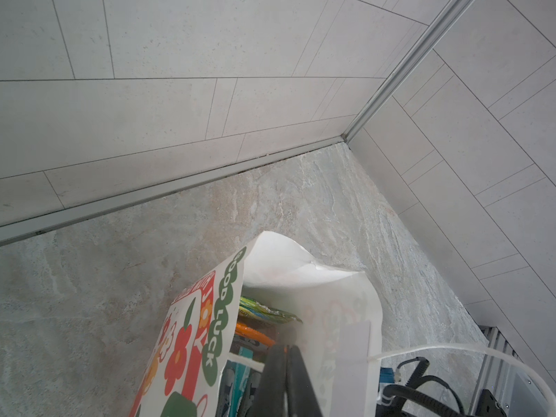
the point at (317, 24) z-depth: 39.6 cm
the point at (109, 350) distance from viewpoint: 30.9 cm
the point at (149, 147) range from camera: 39.4 cm
